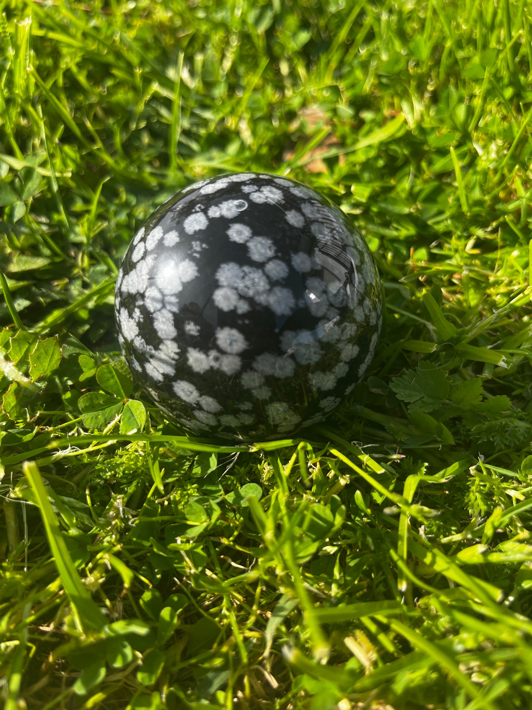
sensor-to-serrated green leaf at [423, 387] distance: 18.8 centimetres
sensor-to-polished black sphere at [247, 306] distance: 15.7 centimetres
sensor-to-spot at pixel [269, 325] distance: 15.7 centimetres
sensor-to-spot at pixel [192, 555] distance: 17.3 centimetres
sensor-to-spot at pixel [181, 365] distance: 16.4 centimetres
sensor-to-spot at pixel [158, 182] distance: 24.6 centimetres
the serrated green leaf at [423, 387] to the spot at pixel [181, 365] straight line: 6.6 centimetres
